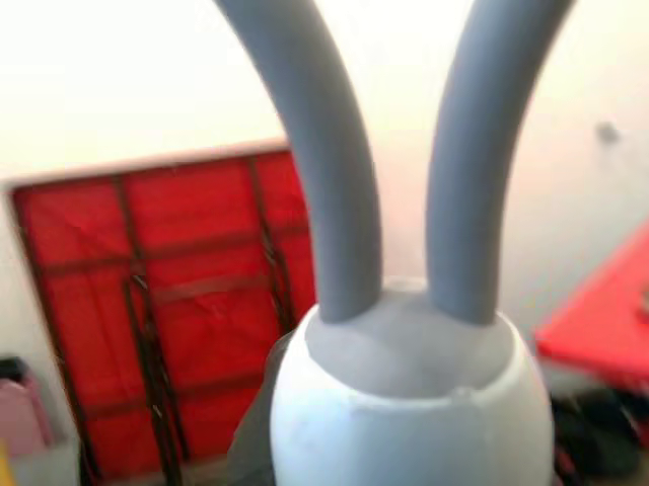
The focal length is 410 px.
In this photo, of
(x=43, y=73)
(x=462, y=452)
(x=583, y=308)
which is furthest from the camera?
(x=43, y=73)

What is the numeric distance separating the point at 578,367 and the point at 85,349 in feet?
3.743

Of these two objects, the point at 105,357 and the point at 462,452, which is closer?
the point at 462,452

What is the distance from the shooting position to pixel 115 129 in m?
1.050

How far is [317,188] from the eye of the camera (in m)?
0.061

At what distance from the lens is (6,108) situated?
1.012 m

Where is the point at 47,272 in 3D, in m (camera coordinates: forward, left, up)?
(1.051, 0.724, -0.090)

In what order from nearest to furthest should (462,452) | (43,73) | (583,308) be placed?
1. (462,452)
2. (583,308)
3. (43,73)

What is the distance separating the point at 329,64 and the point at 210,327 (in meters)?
1.173

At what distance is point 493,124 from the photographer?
57 millimetres

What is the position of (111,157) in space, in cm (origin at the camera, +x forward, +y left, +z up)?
(106.0, 56.3, 21.1)

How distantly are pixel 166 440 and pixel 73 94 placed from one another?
944mm

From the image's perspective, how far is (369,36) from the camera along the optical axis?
110.3 cm

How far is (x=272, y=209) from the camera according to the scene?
1112mm

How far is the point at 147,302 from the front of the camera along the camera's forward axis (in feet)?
3.582

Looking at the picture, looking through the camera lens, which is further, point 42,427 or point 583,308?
point 42,427

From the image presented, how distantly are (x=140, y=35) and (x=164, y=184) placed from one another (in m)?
0.374

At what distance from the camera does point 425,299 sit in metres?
0.067

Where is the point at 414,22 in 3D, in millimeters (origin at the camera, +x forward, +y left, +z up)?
(1107, -236, 585)

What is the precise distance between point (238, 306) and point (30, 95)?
746mm

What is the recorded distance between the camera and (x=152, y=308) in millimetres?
1106

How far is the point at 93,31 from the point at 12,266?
64.7cm

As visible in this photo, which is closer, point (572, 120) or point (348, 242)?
point (348, 242)
